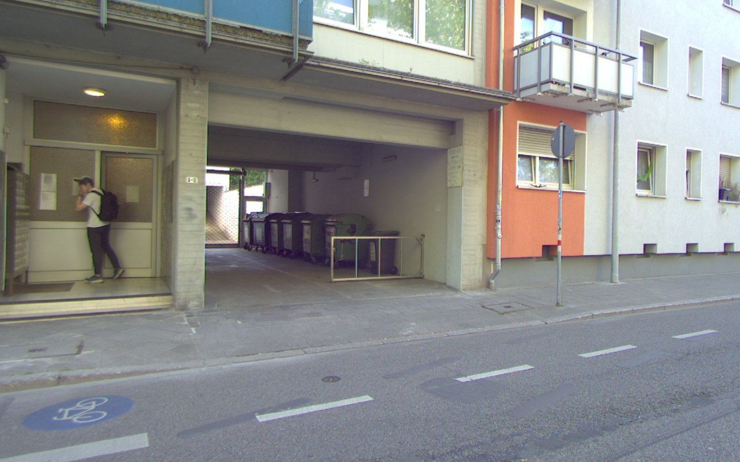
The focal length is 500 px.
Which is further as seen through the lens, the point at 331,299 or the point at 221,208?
the point at 221,208

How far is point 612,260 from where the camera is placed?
11.5 m

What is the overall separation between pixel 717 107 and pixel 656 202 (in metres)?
3.89

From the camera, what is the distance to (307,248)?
1469cm

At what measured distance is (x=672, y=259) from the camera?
1325cm

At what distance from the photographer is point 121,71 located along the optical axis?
7501 mm

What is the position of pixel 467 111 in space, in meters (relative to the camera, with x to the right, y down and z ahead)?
(2.00, -2.34, 9.95)

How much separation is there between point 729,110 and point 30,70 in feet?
55.4

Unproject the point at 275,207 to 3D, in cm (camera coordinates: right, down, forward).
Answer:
(-380, -92, 2054)

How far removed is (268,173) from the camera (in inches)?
843

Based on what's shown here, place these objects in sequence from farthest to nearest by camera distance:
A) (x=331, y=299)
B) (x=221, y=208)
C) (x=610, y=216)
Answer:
(x=221, y=208)
(x=610, y=216)
(x=331, y=299)

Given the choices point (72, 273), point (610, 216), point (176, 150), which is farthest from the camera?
point (610, 216)

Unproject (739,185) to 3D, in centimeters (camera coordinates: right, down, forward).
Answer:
(1125, -134, 1434)

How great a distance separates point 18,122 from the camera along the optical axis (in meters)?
8.77

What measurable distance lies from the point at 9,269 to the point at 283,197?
11.3 meters

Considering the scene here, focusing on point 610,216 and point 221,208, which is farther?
point 221,208

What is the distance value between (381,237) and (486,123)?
12.3 feet

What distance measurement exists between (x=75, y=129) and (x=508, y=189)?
825cm

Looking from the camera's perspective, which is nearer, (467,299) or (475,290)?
(467,299)

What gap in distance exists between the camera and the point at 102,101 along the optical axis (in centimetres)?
937

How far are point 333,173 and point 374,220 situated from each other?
2.58 meters

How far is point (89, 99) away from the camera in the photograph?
9316 mm

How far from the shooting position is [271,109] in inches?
345
